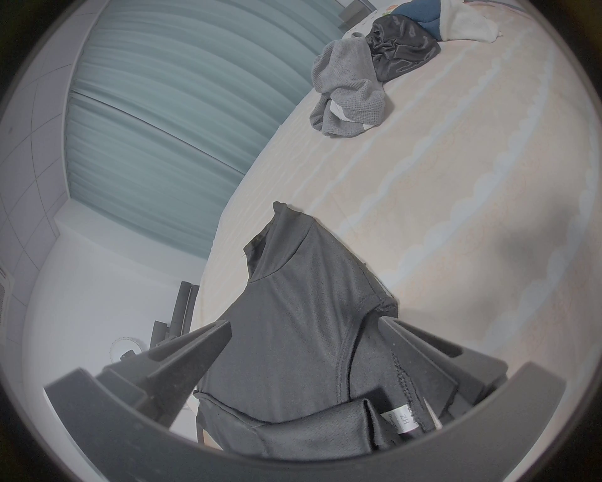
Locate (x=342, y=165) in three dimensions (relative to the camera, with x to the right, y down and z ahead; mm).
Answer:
(62, -112, 223)

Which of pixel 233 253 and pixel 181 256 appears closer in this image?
pixel 233 253

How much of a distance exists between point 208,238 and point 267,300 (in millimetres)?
2240

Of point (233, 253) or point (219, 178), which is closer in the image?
point (233, 253)

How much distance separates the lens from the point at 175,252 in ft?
6.81

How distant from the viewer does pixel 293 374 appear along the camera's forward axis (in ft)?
0.48

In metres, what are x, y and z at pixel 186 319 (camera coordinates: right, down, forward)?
(-1.457, 1.005, 1.685)

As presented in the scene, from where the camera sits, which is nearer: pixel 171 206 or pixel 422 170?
pixel 422 170

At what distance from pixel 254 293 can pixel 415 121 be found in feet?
1.16

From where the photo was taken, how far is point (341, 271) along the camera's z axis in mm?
151

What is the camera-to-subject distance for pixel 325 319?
14.7 cm

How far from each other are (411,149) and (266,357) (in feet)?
1.01

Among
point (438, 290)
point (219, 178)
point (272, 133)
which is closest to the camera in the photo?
point (438, 290)

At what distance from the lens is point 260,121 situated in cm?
112.0

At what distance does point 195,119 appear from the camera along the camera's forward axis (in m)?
1.02

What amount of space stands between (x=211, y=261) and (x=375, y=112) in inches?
38.16

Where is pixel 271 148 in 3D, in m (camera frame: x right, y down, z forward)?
(-0.150, -0.478, 0.766)

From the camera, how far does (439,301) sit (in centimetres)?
8.4

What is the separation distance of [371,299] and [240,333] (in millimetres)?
265

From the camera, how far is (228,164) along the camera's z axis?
1361 millimetres

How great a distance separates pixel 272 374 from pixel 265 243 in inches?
8.85

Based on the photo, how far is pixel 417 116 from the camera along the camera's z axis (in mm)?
140

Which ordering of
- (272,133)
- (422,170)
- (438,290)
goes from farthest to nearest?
(272,133), (422,170), (438,290)
